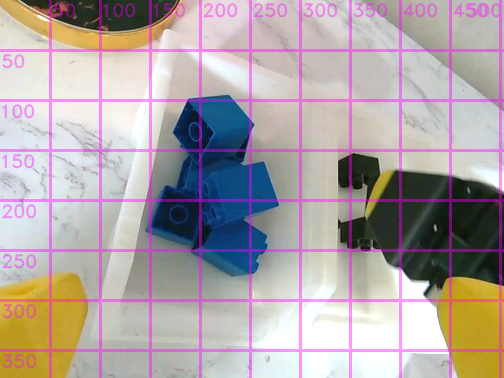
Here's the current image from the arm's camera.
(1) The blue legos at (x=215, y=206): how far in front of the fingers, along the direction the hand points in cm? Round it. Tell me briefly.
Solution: Still 11 centimeters.
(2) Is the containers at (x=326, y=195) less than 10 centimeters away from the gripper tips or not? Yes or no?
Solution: No.
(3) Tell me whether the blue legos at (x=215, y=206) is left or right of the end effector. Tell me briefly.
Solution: Left.
